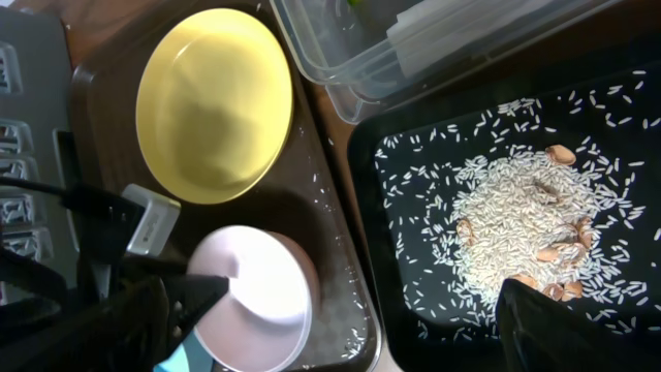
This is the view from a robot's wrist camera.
The off-center distance of the white bowl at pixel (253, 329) from the gripper centerline is 6.9 cm to the left.
I need to move sideways to line up with the black tray at pixel (602, 68), and the move is 17.6 cm to the right.
In the camera picture, the jaws need to travel toward the black tray at pixel (602, 68) by going up.
